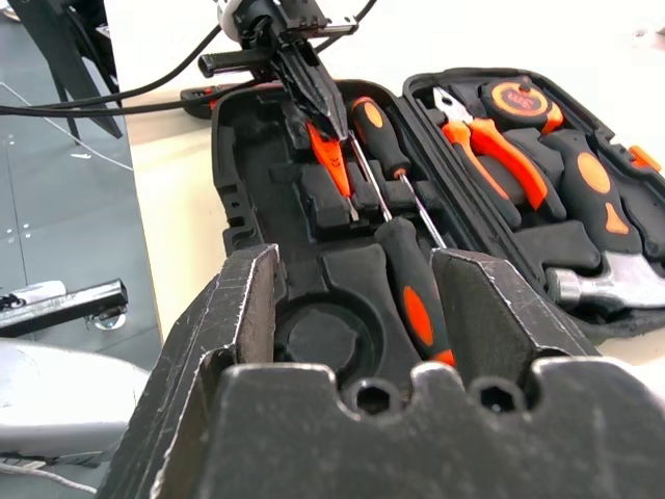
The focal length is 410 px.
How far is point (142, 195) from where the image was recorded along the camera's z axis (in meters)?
0.275

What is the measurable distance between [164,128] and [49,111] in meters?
0.077

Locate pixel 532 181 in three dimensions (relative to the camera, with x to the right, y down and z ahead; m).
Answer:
(0.134, -0.044, 0.273)

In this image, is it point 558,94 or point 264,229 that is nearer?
point 264,229

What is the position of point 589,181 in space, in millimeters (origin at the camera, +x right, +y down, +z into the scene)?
(170, -43, 270)

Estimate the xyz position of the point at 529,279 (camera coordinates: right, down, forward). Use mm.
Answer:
(107, 17, 223)

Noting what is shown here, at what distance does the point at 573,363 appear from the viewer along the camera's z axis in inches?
2.44

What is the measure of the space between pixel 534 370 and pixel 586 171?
0.266 meters

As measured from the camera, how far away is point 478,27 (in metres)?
0.492

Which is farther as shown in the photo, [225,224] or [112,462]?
[225,224]

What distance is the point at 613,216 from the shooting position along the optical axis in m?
0.255

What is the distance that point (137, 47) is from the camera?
402 millimetres

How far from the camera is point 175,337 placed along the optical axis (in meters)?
0.066

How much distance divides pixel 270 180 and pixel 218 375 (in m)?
0.225

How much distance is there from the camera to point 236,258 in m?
0.088

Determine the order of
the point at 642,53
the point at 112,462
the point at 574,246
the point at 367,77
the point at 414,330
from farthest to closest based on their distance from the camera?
the point at 642,53 → the point at 367,77 → the point at 574,246 → the point at 414,330 → the point at 112,462

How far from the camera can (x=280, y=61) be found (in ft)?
0.919

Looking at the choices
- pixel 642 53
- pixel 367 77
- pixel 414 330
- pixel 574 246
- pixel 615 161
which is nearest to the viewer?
pixel 414 330

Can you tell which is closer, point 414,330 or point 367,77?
point 414,330

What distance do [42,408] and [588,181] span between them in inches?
17.26

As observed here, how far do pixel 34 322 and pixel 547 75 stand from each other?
3.393ft

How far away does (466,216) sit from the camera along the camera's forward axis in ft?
0.807

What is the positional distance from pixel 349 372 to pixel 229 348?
0.137 meters
